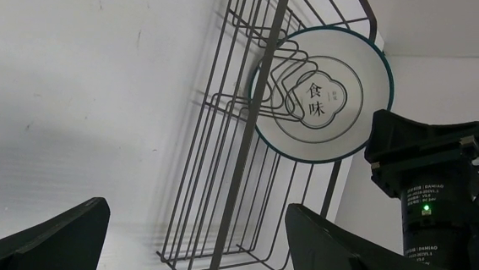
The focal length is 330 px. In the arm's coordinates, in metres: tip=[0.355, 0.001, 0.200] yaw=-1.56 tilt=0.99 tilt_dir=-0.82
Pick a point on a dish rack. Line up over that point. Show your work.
Dish rack: at (222, 247)
Where the gripper would land: (30, 145)
Offset right in the image ≈ 0.118 m
Offset up in the image ≈ -0.099 m
Image right, in the arm's axes = (cos(yaw), sin(yaw)) = (cos(-1.56), sin(-1.56)) = (0.011, -1.000)
Image up, in the arm's axes = (-sin(yaw), cos(yaw)) = (1.000, 0.011)
Move = offset right × image right + offset up × image up = 0.118 × (0.011, -1.000) + (-0.099) × (1.000, 0.011) = (-0.098, -0.119) m
Goal = tip + move = (0.355, 0.001) + (-0.098, -0.119) = (0.257, -0.118) m
Length of the move = √((-0.098)² + (-0.119)²) = 0.154 m
Lined up to begin with (within 0.02 m)? 0.154 ≥ 0.02, so no
